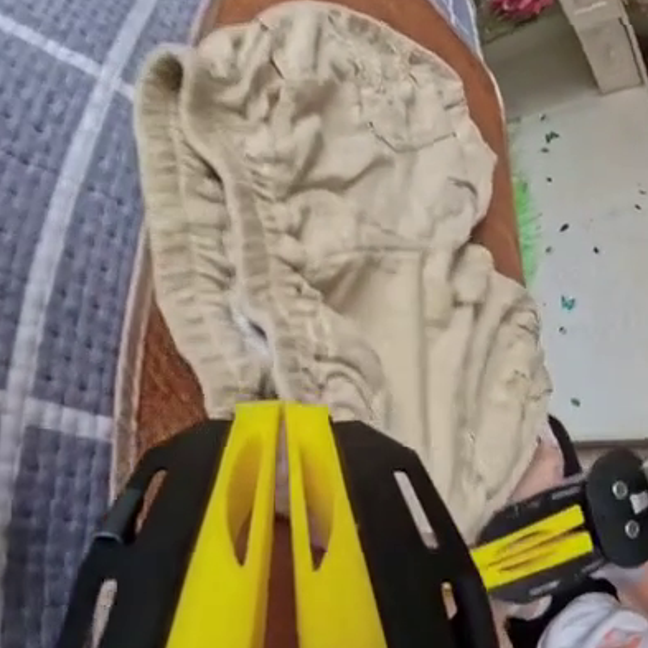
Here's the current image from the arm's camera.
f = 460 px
[INFO] pixel (619, 190) range from camera: 252.5 cm
[INFO] pixel (246, 68) distance from viewpoint: 47.2 cm
[INFO] pixel (190, 86)/pixel (523, 173) closer to camera: pixel (190, 86)
